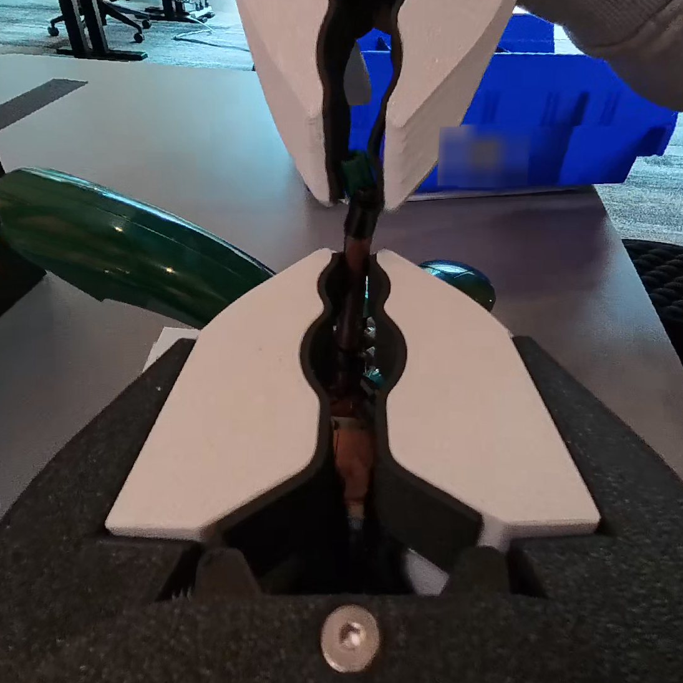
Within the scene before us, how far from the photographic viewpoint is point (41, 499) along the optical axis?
71mm

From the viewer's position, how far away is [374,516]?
15.2 centimetres

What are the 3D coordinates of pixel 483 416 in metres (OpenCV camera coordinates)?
(0.022, 0.011, 0.079)

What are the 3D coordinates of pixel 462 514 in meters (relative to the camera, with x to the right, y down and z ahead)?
(0.016, 0.022, 0.067)

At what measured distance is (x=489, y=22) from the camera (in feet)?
0.336

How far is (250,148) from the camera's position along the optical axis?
46.5 cm

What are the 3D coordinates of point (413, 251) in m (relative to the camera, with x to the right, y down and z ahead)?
(0.051, -0.065, 0.345)

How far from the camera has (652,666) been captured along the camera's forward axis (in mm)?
50

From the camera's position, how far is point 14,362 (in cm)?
26.5

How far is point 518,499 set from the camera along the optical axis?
69mm

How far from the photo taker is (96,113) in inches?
20.47

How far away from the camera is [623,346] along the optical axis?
27.9 cm

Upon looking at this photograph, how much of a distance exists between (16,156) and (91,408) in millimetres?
327
